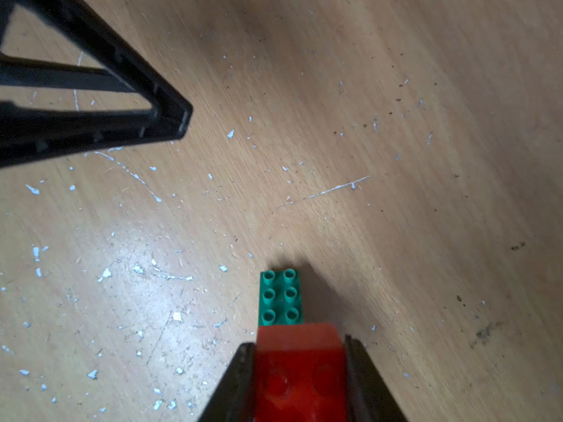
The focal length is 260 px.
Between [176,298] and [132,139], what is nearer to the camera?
[132,139]

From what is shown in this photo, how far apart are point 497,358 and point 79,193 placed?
0.38m

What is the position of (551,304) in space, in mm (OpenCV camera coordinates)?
(238, 77, 227)

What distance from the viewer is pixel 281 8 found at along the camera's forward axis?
23.1 cm

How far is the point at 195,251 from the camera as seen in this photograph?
0.23 meters

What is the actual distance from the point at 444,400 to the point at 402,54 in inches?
11.12

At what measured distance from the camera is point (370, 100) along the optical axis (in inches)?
9.03

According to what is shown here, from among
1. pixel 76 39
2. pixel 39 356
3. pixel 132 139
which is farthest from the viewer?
pixel 39 356

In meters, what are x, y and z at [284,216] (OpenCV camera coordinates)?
(0.003, 0.004, 0.226)

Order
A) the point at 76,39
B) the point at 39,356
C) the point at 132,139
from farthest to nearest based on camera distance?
1. the point at 39,356
2. the point at 132,139
3. the point at 76,39

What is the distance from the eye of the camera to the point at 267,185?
0.23 meters

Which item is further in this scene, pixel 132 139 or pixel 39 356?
pixel 39 356

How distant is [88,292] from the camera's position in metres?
0.23

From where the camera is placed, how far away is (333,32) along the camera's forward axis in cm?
23.1

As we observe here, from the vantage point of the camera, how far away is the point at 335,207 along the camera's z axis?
22.6 centimetres

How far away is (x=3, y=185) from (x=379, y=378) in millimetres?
306

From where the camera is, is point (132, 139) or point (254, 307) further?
point (254, 307)

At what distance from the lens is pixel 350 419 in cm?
7.9

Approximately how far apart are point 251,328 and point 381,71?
0.774 ft

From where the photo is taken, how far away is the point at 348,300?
0.23 m

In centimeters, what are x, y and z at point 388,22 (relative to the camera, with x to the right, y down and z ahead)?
(9.6, -15.8, 23.2)

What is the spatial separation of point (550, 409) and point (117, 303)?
380 millimetres

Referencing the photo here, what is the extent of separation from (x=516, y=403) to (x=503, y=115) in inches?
9.26
